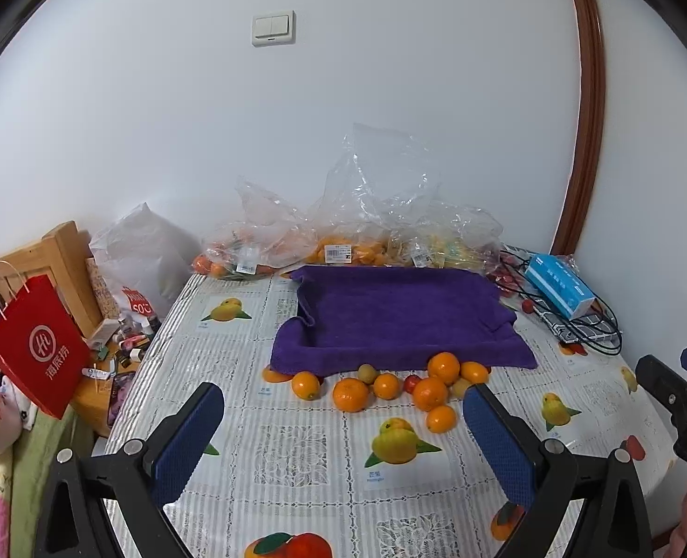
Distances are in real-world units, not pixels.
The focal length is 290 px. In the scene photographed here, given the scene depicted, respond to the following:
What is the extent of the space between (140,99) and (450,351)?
2.743 feet

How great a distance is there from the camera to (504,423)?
0.073m

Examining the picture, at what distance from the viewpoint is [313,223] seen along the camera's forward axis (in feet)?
1.545

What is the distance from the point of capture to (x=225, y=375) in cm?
34.6

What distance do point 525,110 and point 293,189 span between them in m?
0.610

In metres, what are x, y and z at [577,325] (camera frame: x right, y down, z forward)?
(0.470, 0.081, 0.427)

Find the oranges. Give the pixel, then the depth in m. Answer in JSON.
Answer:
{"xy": [430, 393], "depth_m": 0.297}

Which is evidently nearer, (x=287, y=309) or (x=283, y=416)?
(x=283, y=416)

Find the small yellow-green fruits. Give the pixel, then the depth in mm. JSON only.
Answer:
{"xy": [367, 373], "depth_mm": 342}

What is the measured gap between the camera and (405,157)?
0.472m

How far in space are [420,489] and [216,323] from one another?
1.260 ft

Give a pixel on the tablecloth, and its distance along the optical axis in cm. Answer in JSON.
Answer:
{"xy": [302, 446], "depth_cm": 26.9}

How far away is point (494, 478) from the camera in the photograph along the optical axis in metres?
0.224

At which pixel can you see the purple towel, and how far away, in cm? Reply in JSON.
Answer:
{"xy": [395, 315], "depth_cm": 46.2}

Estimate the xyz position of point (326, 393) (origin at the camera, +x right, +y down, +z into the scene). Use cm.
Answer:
(-2.1, 14.2, 33.4)

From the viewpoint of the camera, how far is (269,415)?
0.301 m

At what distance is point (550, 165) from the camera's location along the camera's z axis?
0.579 m

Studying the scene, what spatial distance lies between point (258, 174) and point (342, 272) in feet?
1.006

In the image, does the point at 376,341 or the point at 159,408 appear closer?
the point at 159,408

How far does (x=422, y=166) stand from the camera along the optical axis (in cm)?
48.4

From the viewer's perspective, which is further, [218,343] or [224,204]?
[224,204]
